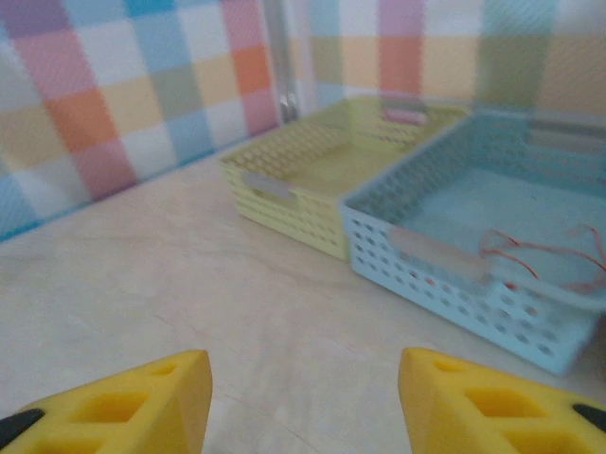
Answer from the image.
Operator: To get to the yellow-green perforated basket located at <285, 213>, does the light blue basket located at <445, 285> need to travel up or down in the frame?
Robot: Up.
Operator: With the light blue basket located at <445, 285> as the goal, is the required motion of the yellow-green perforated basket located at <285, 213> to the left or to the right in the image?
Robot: Right.
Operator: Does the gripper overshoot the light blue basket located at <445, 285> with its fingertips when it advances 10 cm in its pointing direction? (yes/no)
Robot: No.
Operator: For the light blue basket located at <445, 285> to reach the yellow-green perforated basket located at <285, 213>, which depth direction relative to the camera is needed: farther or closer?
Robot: Farther.
